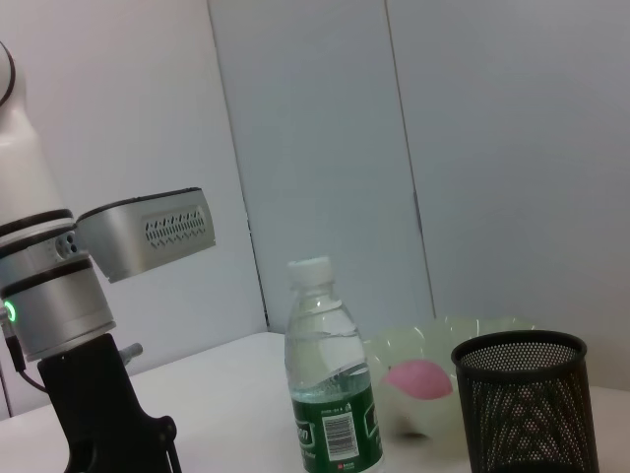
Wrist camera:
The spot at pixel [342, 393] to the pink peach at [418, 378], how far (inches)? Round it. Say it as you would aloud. five inches
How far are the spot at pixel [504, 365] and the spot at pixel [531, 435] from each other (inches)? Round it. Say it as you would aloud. three inches
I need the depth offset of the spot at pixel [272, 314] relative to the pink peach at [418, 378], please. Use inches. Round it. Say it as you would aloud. twenty inches
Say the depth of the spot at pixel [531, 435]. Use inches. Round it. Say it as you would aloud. fourteen inches
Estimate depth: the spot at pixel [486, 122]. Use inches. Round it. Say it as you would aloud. twenty-three inches
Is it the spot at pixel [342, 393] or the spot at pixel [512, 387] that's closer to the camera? the spot at pixel [512, 387]
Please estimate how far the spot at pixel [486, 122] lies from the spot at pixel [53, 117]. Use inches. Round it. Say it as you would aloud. twenty-three inches
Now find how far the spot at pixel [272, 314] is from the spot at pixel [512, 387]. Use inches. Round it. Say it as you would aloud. twenty-seven inches
